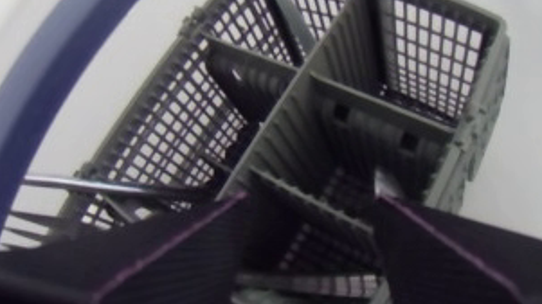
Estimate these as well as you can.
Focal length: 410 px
Between pixel 0,72 and pixel 371,24, which is at greater depth?
(a) pixel 0,72 (b) pixel 371,24
-> (a) pixel 0,72
Need depth of pixel 350,130 from the camera.
(a) 434 millimeters (b) 203 millimeters (c) 927 millimeters
-> (b) 203 millimeters
nearer the camera? pixel 416,162 or pixel 90,44
(a) pixel 90,44 (b) pixel 416,162
-> (a) pixel 90,44
What depth would a depth sensor at the camera report for pixel 53,36?
(a) 571 millimeters (b) 154 millimeters (c) 80 millimeters (d) 297 millimeters
-> (c) 80 millimeters
How much distance separates the camera from pixel 341,254?
(a) 379 millimeters (b) 245 millimeters (c) 159 millimeters (d) 586 millimeters
-> (b) 245 millimeters
How long would a straight line from pixel 371,24 to pixel 350,130 be?
(a) 29 millimeters (b) 284 millimeters (c) 62 millimeters (d) 133 millimeters
-> (c) 62 millimeters
